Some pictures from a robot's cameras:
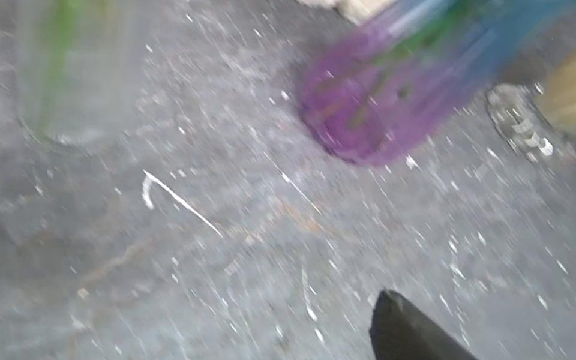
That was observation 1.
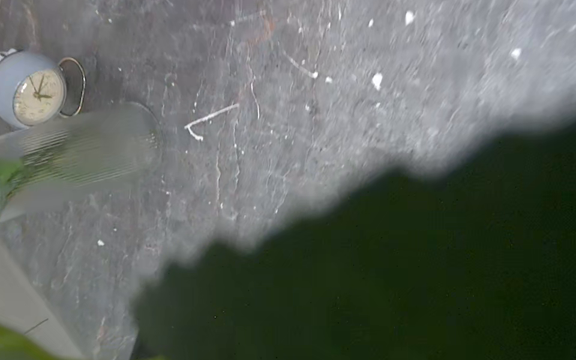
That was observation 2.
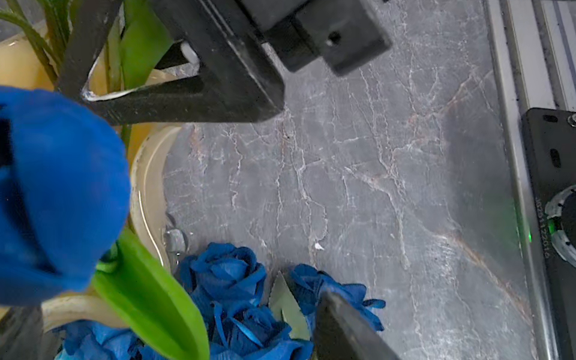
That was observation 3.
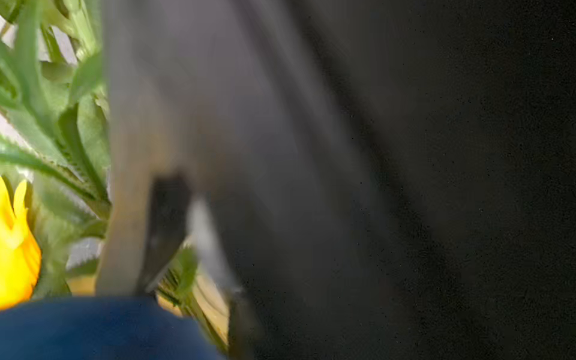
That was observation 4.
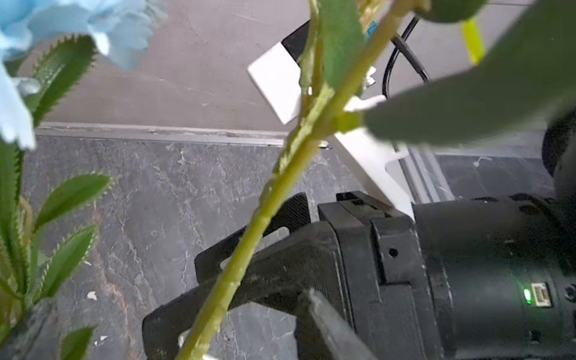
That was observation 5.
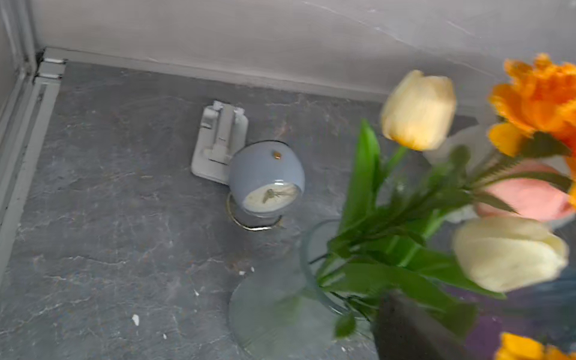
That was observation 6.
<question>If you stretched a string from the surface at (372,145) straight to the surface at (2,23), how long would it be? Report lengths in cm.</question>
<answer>49.9 centimetres</answer>
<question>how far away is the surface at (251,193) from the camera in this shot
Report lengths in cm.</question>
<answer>47.5 centimetres</answer>
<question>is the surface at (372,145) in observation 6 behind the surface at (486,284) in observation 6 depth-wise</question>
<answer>Yes</answer>
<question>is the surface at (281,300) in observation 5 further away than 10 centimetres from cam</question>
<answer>Yes</answer>
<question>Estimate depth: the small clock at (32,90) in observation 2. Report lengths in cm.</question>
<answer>40.8 centimetres</answer>
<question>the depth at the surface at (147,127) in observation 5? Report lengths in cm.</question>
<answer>56.4 centimetres</answer>
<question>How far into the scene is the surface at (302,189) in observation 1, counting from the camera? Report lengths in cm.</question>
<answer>35.4 centimetres</answer>
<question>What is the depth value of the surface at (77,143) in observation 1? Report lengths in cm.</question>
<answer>27.0 centimetres</answer>
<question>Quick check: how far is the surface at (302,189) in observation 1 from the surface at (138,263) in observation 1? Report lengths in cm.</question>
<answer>14.6 centimetres</answer>
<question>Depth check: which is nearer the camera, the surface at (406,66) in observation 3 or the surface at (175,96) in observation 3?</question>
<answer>The surface at (175,96) in observation 3</answer>
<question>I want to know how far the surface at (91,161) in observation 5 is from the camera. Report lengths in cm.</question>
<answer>47.5 centimetres</answer>
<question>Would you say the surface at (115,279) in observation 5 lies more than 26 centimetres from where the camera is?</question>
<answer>Yes</answer>
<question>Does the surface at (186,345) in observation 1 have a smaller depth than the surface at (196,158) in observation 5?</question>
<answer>Yes</answer>
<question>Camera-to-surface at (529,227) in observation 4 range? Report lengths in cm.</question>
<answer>3.4 centimetres</answer>
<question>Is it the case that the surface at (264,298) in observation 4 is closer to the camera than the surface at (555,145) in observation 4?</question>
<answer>No</answer>
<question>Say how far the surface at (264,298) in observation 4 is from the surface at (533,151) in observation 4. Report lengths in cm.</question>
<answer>3.2 centimetres</answer>
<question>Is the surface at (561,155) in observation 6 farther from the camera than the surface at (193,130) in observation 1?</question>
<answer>No</answer>
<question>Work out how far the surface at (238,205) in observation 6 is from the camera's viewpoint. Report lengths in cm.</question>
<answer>54.2 centimetres</answer>
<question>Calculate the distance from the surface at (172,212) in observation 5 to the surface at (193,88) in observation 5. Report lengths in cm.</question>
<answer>15.8 centimetres</answer>
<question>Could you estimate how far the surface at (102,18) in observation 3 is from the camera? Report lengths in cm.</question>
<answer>10.1 centimetres</answer>
